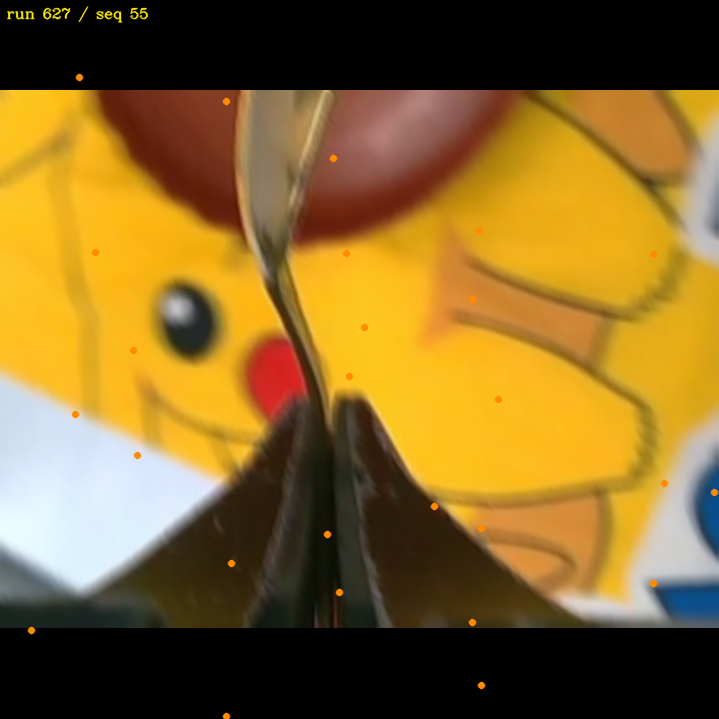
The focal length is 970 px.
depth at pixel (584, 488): 29.1 cm
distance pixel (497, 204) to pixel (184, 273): 12.3 cm
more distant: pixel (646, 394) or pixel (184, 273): pixel (184, 273)
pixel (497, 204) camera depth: 27.5 cm
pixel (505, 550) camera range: 31.1 cm
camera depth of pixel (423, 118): 27.7 cm
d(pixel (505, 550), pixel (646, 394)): 7.2 cm
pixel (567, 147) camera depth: 26.0 cm
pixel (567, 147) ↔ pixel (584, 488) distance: 10.1 cm
